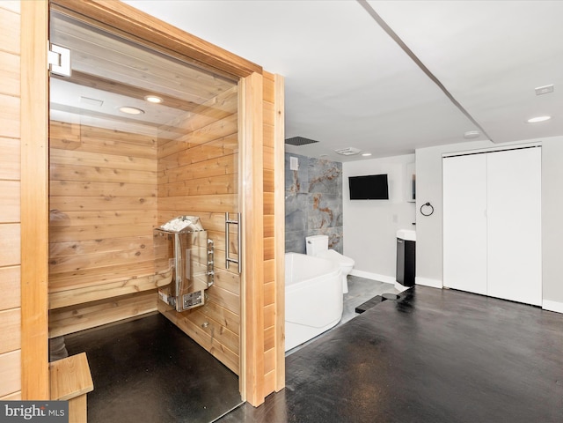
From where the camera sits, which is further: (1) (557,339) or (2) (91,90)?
(1) (557,339)

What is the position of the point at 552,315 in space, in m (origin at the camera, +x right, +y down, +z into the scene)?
(3.06, 1.18, 3.31)

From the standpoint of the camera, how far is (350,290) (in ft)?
15.6

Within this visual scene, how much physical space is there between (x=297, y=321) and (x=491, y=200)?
308 cm

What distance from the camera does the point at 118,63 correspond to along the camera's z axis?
158 cm

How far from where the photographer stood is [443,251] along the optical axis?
4.28m

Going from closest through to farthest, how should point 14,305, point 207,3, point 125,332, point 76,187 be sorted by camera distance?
point 14,305
point 207,3
point 76,187
point 125,332

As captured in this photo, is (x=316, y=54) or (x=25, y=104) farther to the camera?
(x=316, y=54)

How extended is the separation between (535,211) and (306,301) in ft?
10.1

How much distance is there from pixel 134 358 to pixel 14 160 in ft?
5.19

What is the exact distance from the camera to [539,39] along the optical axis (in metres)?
1.45

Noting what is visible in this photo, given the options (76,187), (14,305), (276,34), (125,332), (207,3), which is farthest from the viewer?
(125,332)

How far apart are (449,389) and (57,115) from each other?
9.11ft

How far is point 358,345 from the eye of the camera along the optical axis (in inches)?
103

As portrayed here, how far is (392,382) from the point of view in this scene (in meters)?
2.09

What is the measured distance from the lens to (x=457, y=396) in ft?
6.34

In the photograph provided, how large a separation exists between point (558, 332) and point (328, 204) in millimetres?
3489

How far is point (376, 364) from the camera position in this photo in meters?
2.31

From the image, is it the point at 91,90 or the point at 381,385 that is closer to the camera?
the point at 91,90

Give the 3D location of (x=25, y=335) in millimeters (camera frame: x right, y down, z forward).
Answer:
(-928, 447, 1061)

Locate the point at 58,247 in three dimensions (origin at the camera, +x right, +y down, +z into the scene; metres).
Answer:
(-1.01, 0.16, 1.32)

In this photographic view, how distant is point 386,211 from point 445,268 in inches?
56.4

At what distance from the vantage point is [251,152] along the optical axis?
1.81 m
